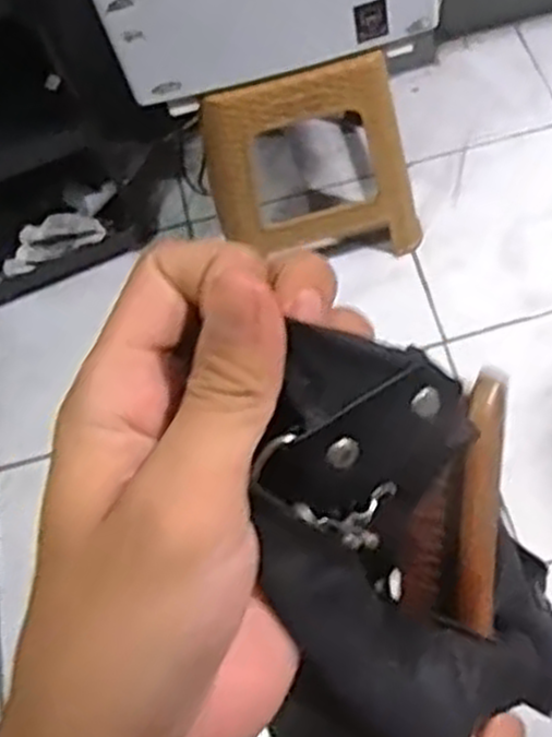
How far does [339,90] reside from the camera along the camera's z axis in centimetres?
122.5

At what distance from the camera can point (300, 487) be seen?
21.0 centimetres

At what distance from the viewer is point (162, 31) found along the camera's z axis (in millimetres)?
1086

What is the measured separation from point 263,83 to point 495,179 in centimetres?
62.2

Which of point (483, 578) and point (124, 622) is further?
point (483, 578)

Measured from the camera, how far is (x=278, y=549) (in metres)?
0.209

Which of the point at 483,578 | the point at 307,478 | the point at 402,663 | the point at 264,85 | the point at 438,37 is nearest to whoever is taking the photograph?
the point at 307,478

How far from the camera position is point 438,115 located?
1679mm

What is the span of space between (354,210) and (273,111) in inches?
9.94

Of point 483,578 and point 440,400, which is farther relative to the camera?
point 483,578

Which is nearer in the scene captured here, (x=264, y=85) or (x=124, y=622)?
(x=124, y=622)

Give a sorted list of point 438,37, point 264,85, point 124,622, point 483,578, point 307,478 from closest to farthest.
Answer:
1. point 124,622
2. point 307,478
3. point 483,578
4. point 264,85
5. point 438,37

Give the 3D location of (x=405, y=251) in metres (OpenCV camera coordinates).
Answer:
(0.241, -0.218, 1.551)

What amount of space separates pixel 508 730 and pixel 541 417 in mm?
1004

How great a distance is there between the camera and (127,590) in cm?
18.0

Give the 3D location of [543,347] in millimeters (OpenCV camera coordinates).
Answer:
(447, -34, 1381)

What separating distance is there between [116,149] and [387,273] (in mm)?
576

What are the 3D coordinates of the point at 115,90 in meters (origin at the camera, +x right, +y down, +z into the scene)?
(-0.250, -0.434, 1.305)

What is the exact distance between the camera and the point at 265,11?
109.4cm

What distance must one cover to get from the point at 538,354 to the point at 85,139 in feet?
2.676

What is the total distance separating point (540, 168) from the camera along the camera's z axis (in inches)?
63.17

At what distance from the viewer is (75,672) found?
0.605ft

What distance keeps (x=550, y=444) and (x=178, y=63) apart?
82.1 centimetres
